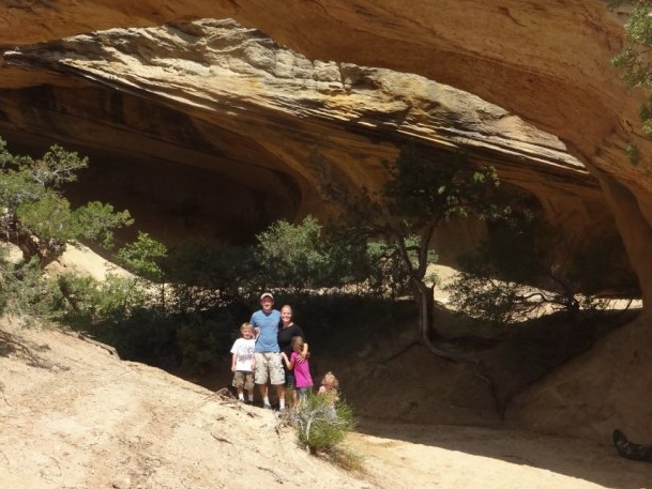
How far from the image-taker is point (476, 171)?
49.9 ft

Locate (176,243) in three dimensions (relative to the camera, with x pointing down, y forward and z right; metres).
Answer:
(-0.02, 21.47, -3.19)

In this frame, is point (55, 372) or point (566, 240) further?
point (566, 240)

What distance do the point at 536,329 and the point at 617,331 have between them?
1.64 metres

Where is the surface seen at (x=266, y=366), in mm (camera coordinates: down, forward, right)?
(1165, 9699, -574)

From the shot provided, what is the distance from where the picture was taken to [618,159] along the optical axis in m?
10.00

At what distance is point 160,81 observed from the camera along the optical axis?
54.1 ft

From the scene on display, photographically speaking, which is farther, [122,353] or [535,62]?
[122,353]

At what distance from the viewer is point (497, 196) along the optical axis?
15.4m

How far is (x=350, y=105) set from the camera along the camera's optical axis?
1556cm

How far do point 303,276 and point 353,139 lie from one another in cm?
259

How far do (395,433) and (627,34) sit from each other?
19.3ft

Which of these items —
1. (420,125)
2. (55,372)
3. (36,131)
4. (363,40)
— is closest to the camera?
(55,372)

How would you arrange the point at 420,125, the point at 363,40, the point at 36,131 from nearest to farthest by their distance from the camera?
the point at 363,40 < the point at 420,125 < the point at 36,131

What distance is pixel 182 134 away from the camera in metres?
20.4

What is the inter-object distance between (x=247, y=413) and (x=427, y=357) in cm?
735

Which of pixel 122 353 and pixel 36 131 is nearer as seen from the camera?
pixel 122 353

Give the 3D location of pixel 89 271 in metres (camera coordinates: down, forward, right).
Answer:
(0.50, 18.75, -4.42)

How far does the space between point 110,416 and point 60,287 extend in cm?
741

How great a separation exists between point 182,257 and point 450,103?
5.48 meters

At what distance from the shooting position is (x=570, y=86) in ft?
32.0

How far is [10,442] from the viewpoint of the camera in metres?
6.85

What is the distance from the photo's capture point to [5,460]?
6596 millimetres
